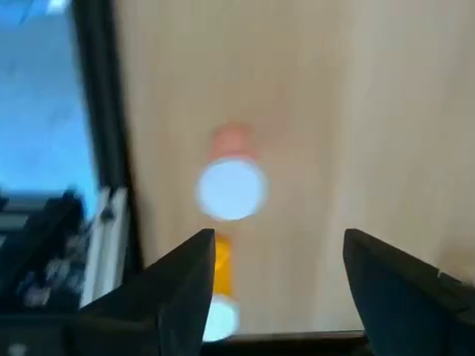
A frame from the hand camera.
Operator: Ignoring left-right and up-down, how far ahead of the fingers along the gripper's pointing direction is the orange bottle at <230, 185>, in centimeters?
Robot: 2.6 cm
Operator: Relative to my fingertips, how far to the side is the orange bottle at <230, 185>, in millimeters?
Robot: left 20 mm
